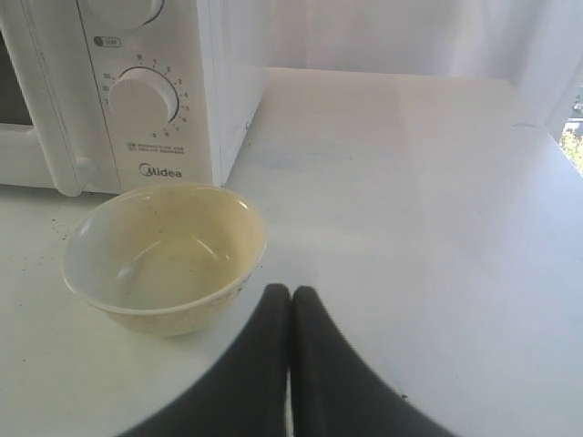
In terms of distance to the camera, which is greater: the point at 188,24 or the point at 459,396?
The point at 188,24 lies farther out.
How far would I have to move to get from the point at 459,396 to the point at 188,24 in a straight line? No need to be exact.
That's roughly 11 inches.
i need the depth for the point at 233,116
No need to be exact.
It's roughly 18 inches from the lens.
